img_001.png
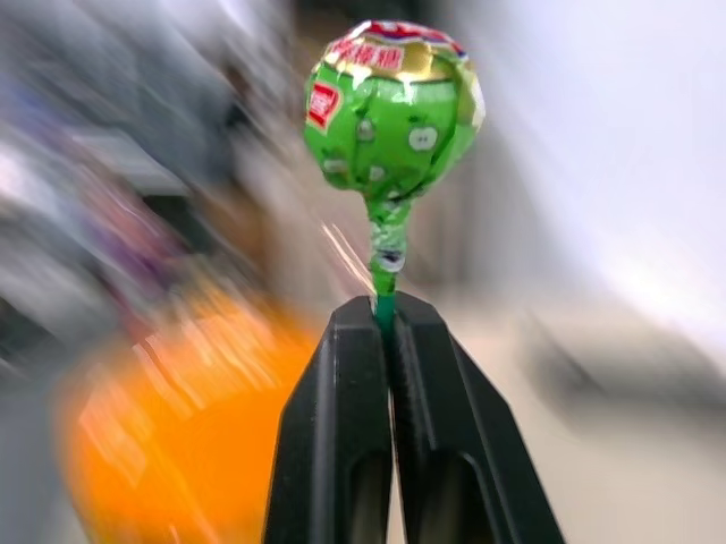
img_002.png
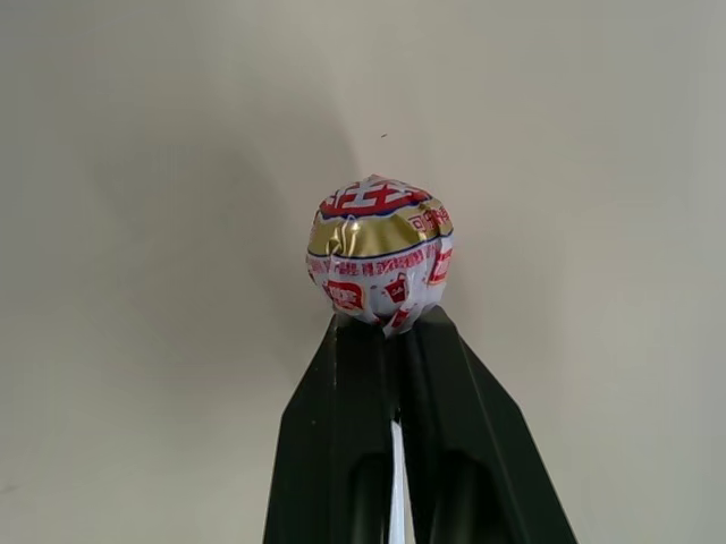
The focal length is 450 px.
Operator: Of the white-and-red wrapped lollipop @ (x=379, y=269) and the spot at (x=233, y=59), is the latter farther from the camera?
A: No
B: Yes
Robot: B
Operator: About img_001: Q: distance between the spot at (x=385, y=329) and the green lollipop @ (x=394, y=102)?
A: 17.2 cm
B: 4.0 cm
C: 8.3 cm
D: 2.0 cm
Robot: B
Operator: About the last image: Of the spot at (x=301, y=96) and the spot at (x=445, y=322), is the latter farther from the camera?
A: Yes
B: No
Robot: B
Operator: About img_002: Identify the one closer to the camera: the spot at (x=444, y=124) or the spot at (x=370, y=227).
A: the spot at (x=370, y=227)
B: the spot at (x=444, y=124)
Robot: A
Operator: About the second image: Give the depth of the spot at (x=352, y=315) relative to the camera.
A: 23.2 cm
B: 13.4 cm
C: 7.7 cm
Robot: C
